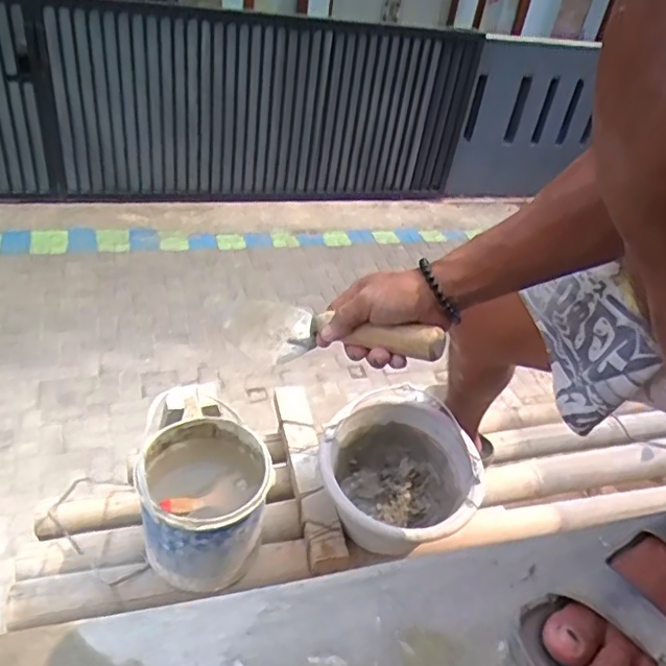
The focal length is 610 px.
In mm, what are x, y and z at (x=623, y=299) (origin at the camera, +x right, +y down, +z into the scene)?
(245, -29, 514)

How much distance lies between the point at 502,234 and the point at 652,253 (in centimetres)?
32.0

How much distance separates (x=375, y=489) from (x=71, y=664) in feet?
2.346

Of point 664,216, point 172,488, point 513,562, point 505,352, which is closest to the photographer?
point 664,216

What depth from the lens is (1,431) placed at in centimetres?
260.7

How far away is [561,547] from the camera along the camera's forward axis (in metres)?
0.434

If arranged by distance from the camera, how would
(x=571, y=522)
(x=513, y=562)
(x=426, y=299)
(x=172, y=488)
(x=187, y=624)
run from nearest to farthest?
(x=187, y=624), (x=513, y=562), (x=426, y=299), (x=172, y=488), (x=571, y=522)

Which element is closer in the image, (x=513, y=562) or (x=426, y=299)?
(x=513, y=562)

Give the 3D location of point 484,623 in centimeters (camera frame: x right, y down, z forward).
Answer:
(9.5, 18.2, 38.2)

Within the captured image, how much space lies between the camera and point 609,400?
51.8 cm

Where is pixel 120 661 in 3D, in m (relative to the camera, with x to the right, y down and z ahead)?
(-0.117, 0.180, 0.335)

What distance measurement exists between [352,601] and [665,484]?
0.932 meters

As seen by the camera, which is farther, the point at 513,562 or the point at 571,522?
the point at 571,522

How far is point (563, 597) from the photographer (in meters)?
0.381

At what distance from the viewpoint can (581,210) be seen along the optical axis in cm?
48.6

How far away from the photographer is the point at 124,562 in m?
0.906

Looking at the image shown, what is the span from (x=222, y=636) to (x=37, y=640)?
0.333 ft

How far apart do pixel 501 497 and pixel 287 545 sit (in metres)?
0.388

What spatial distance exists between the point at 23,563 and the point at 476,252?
30.37 inches

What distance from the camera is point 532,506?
3.438ft

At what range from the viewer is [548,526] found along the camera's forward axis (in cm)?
104.4

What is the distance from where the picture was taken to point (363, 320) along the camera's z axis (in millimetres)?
542

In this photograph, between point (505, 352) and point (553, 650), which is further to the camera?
point (505, 352)
